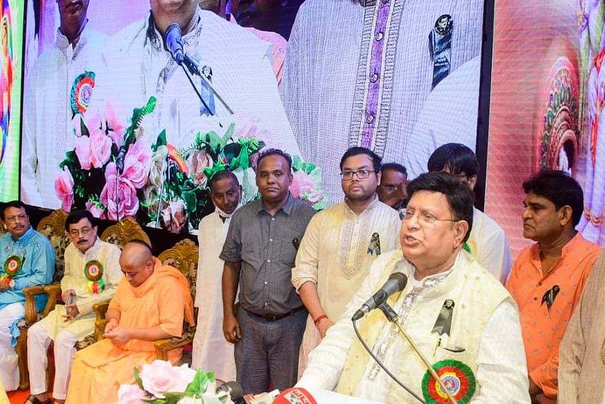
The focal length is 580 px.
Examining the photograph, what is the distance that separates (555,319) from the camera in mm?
2198

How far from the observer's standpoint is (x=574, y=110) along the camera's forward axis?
2780 mm

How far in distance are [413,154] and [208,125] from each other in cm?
174

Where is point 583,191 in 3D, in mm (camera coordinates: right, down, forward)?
(1333, -51, 2756)

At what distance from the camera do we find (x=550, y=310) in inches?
87.3

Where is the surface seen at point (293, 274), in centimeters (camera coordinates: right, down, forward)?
(-5, 37, 302)

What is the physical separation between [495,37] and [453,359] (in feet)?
6.44

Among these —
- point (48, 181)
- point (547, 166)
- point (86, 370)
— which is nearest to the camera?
point (547, 166)

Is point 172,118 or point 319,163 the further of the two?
point 172,118

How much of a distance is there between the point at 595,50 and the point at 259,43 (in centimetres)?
215

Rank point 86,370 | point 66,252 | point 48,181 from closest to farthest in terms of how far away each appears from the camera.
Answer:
point 86,370, point 66,252, point 48,181

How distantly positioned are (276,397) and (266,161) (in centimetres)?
194

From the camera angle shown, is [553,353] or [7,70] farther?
[7,70]

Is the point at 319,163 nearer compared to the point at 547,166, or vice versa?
the point at 547,166

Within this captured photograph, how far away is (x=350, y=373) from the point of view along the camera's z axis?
71.2 inches

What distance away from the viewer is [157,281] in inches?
139

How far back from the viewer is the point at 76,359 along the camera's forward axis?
11.4 ft

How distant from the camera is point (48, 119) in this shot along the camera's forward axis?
236 inches

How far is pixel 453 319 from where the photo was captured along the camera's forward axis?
5.45 ft

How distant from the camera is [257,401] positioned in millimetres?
1427

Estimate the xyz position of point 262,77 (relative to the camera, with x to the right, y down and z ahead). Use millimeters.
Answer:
(-275, -865, 4036)

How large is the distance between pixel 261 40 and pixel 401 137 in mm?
1308

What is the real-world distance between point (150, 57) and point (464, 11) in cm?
275
